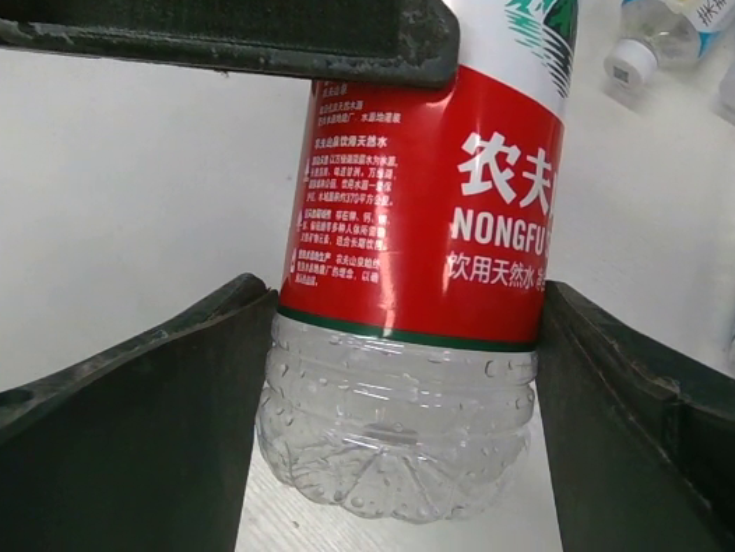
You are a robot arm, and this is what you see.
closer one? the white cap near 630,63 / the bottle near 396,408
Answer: the bottle
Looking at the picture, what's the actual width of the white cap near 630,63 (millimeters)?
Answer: approx. 28 mm
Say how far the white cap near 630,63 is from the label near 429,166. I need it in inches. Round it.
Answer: approx. 12 in
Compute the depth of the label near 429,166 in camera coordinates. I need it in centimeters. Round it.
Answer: approx. 11 cm
